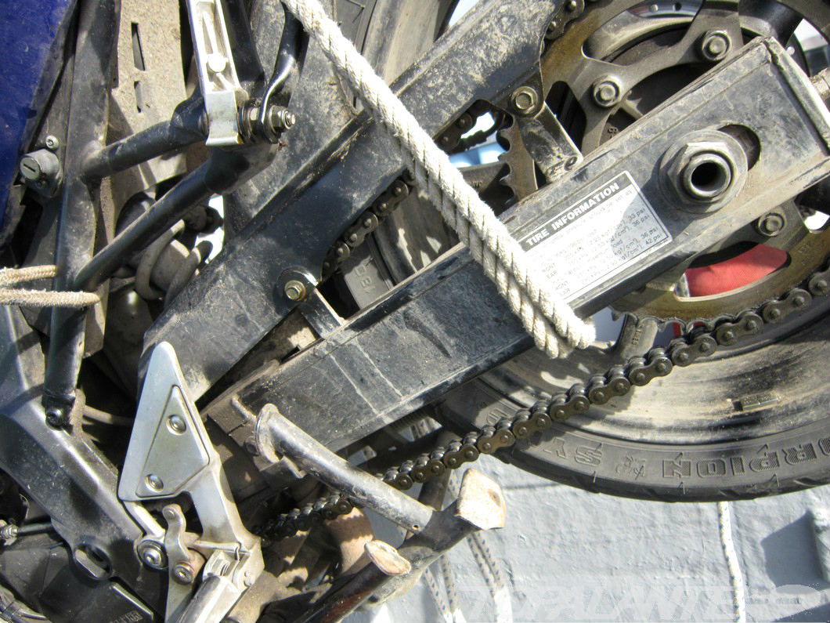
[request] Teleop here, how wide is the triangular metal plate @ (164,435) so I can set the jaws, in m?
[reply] Roughly 0.057 metres.
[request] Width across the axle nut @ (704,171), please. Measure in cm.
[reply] Around 5.3 centimetres across.
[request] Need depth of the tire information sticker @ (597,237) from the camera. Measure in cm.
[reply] It's roughly 70.0 centimetres from the lens.
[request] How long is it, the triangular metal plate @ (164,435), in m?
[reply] 0.112 metres or so.
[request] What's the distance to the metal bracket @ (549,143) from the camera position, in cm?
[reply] I'd say 73.1 centimetres.
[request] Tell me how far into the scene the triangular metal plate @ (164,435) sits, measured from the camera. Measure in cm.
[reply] It's 75.7 centimetres away.
